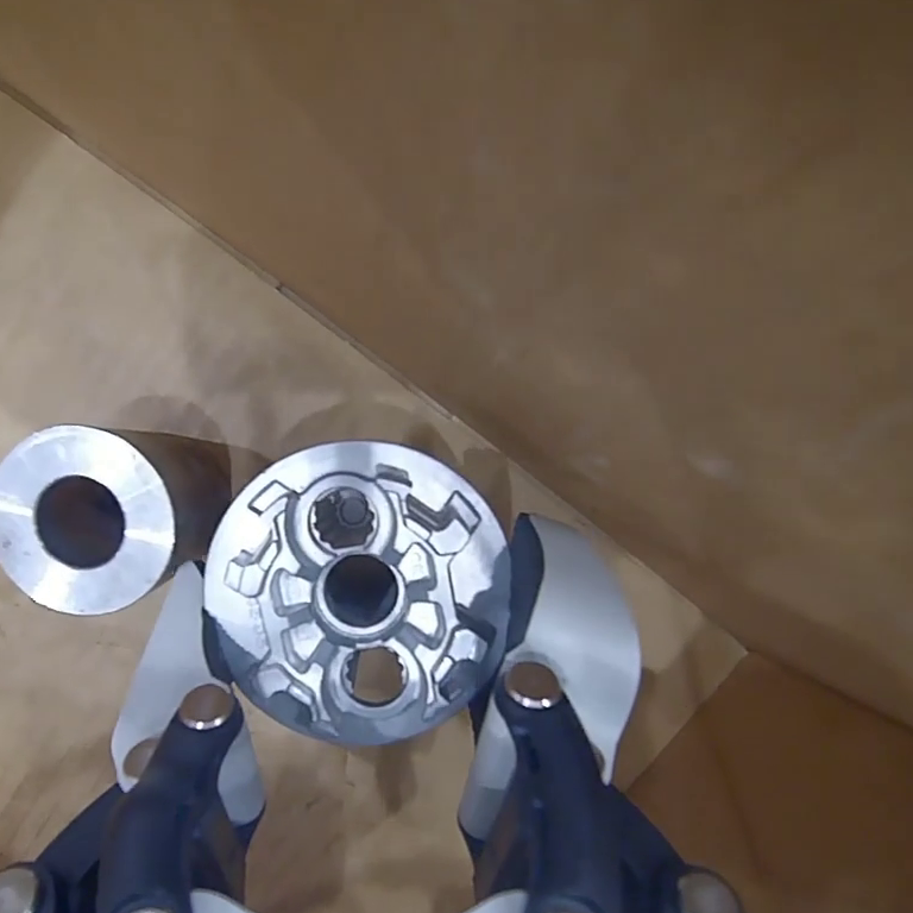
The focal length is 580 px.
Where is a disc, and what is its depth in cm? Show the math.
Position in the image: (357, 577)
Opposite edges: (357, 441), (357, 744)
Apparent size = 744 − 441 = 303 px
True size ≈ 5.4 cm
Distance = focal length × true size ÷ apparent size = 580 × 5.4 ÷ 303 = 10.3 cm
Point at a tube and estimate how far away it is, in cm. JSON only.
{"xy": [81, 520], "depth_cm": 12.3}
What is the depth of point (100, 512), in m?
0.13
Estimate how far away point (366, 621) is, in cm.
10.2
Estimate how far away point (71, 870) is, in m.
0.07
